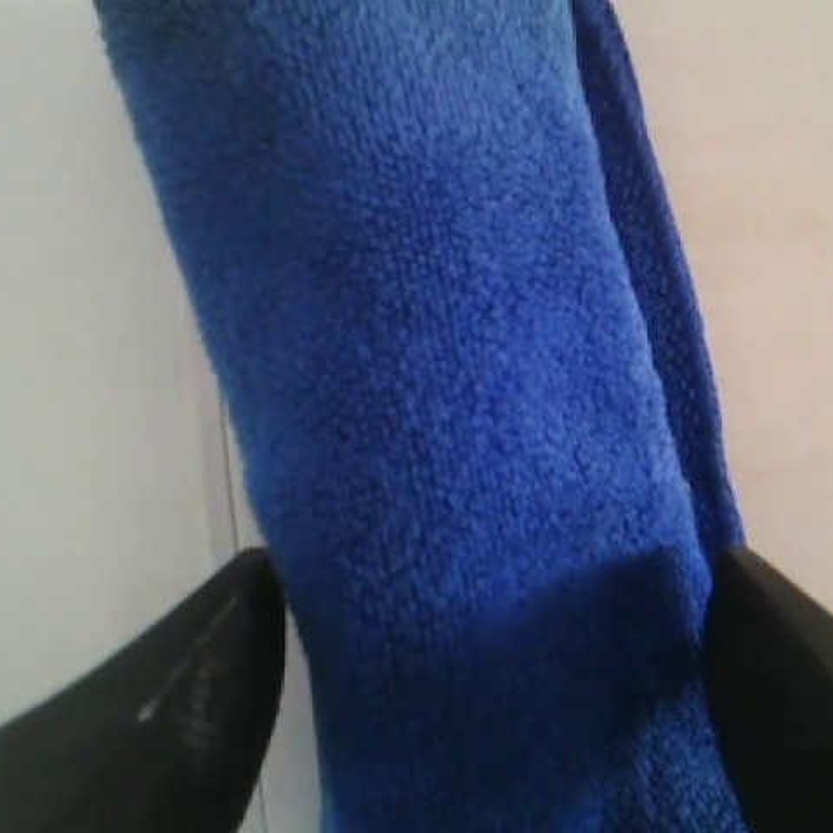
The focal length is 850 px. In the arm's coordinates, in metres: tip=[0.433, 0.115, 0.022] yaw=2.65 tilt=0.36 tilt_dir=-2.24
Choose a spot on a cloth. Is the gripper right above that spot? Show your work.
Cloth: at (457, 347)
Spot straight below the gripper: (500, 608)
Offset right in the image ≈ -0.007 m
Offset up in the image ≈ 0.037 m
Image right, in the arm's axes = (cos(yaw), sin(yaw)) = (cos(2.65), sin(2.65)) = (-0.882, 0.472)
Image up, in the arm's axes = (-sin(yaw), cos(yaw)) = (-0.472, -0.882)
Move = offset right × image right + offset up × image up = -0.007 × (-0.882, 0.472) + 0.037 × (-0.472, -0.882) = (-0.011, -0.036) m
New position = tip + move = (0.433, 0.115) + (-0.011, -0.036) = (0.422, 0.079) m
Distance to move = √((-0.011)² + (-0.036)²) = 0.038 m
Lined up (within 0.02 m)? 0.038 ≥ 0.02, so no
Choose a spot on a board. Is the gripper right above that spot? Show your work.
Board: at (56, 347)
Spot straight below the gripper: (500, 608)
Offset right in the image ≈ -0.073 m
Offset up in the image ≈ 0.036 m
Image right, in the arm's axes = (cos(yaw), sin(yaw)) = (cos(2.65), sin(2.65)) = (-0.882, 0.472)
Image up, in the arm's axes = (-sin(yaw), cos(yaw)) = (-0.472, -0.882)
Move = offset right × image right + offset up × image up = -0.073 × (-0.882, 0.472) + 0.036 × (-0.472, -0.882) = (0.047, -0.066) m
New position = tip + move = (0.433, 0.115) + (0.047, -0.066) = (0.480, 0.049) m
Distance to move = √(0.047² + (-0.066)²) = 0.081 m
Lined up (within 0.02 m)? 0.081 ≥ 0.02, so no
